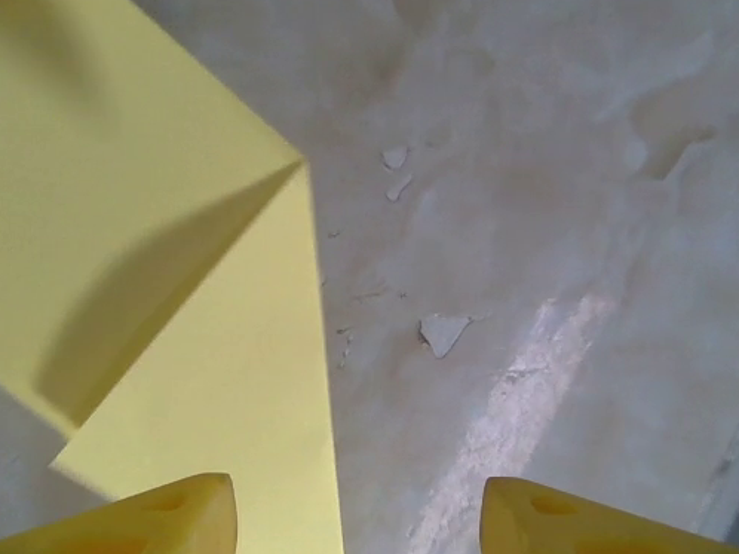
### If you measured from the camera, would the surface at (220, 446) or the surface at (475, 134) be closer?
the surface at (220, 446)

### Looking at this photo, what's the depth of the surface at (588, 170)?
19.7 cm

### Would you say the surface at (710, 104) is behind the surface at (23, 168), depth-wise, from the camera's view? Answer yes or no.
yes

### How far is the surface at (546, 542) away from the surface at (631, 533)?
1.2 cm

### What's the range from the camera to the surface at (631, 533)?
7.2 cm

